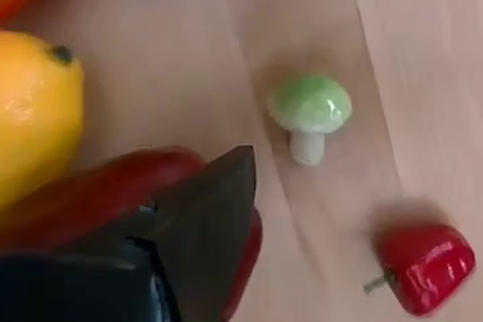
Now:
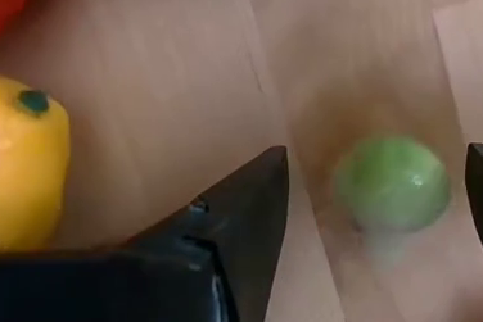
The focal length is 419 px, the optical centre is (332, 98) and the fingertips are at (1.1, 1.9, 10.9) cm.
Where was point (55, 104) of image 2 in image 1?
[76, 60]
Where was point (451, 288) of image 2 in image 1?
[366, 192]
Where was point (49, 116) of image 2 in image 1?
[70, 67]
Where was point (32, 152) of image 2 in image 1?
[61, 92]
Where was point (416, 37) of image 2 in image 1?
[344, 12]
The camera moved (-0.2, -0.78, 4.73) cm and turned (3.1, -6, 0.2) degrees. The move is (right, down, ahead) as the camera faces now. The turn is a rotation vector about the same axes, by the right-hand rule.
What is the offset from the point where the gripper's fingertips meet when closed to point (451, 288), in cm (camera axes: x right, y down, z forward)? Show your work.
Same point in image 1: (366, 192)
Lens distortion: small
Without the rotation = (366, 192) rotated by (-3.1, 6, -0.2) degrees = (412, 217)
Shift in y = 217 - 288 = -71 px
Pixels from centre = 217 - 98 = 119 px
Depth = (focal length × move down - pixels from centre × move ahead) / shift = (419 × (-0.78) - 119 × 4.73) / (-71) = (-326.82 - 562.87) / (-71) = -889.69 / (-71) = 12.5 cm
Right of the camera = (x - centre x) × depth / focal length = (451 - 332) × 12.5 / 419 = 3.6 cm
Down from the camera = (y - centre y) × depth / focal length = (288 - 98) × 12.5 / 419 = 5.7 cm
Offset = (right, down, depth) - fingertips = (3.6, 5.7, 12.5) - (1.1, 1.9, 10.9) = (2.5, 3.8, 1.6) cm
If I closed now, would that point be between the fingertips? no
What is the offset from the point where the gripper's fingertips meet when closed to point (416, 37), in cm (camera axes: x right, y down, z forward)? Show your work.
Same point in image 1: (344, 12)
Lens distortion: small
Without the rotation = (344, 12) rotated by (-3.1, 6, -0.2) degrees = (388, 35)
Shift in x = 388 - 416 = -28 px
Pixels from centre = 388 - 332 = 56 px
Depth = (focal length × move right - pixels from centre × move ahead) / shift = (419 × (-0.2) - 56 × 4.73) / (-28) = (-83.8 - 264.88) / (-28) = -348.68 / (-28) = 12.5 cm
Right of the camera = (x - centre x) × depth / focal length = (416 - 332) × 12.5 / 419 = 2.5 cm
Down from the camera = (y - centre y) × depth / focal length = (37 - 98) × 12.5 / 419 = -1.8 cm
Offset = (right, down, depth) - fingertips = (2.5, -1.8, 12.5) - (1.1, 1.9, 10.9) = (1.4, -3.7, 1.6) cm
If I closed now, would that point be between the fingertips? no
